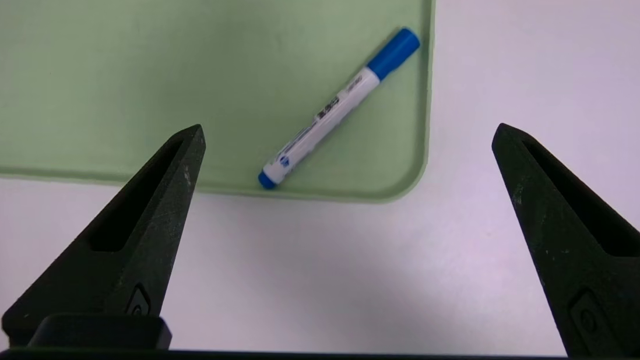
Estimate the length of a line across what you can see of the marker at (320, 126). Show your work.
Real size ~ 14.4 cm
Opposite edges: (262, 185), (414, 34)
Size in pixels = sqrt((414 - 262)**2 + (185 - 34)**2) = 214 px
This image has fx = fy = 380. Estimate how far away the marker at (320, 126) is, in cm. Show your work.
Depth = focal length * real size / size in pixels = 380 * 14.4 / 214 = 25.6 cm
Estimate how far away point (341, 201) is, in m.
0.269
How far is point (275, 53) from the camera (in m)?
0.278
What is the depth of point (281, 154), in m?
0.259
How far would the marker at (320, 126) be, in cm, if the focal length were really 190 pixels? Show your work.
Depth = focal length * real size / size in pixels = 190 * 14.4 / 214 = 12.8 cm
